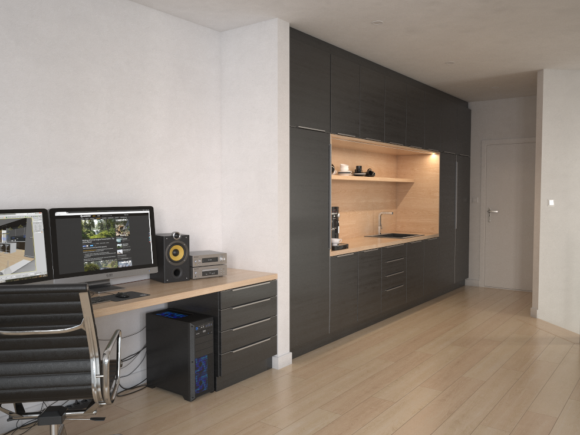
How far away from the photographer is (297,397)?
3514 mm

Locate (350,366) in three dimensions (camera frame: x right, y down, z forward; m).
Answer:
(0.48, 1.18, 4.13)

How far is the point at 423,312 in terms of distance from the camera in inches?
236

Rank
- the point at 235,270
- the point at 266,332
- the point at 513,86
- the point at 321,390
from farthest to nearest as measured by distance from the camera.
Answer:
the point at 513,86 > the point at 235,270 > the point at 266,332 > the point at 321,390

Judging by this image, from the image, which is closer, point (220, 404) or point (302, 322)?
point (220, 404)

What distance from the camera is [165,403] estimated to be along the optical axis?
11.2 ft

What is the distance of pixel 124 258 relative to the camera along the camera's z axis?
3433 millimetres

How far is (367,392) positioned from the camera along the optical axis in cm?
359

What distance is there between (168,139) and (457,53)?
288 cm

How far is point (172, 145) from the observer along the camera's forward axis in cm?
395

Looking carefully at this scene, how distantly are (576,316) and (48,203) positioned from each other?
17.9 feet

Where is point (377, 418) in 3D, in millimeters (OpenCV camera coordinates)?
(533, 1226, 3179)

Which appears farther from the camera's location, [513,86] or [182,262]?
[513,86]

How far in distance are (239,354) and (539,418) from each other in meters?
1.97

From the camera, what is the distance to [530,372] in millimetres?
3984

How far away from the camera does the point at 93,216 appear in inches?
130

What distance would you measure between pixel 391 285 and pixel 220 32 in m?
3.13

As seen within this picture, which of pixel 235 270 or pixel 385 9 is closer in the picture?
pixel 385 9

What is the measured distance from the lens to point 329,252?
465 centimetres

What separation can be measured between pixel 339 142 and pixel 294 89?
3.96 ft

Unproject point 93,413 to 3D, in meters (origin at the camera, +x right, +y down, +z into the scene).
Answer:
(-0.95, 0.94, 2.52)

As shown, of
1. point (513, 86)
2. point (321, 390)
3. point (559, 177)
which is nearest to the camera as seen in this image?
point (321, 390)

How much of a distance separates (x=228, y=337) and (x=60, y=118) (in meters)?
1.80
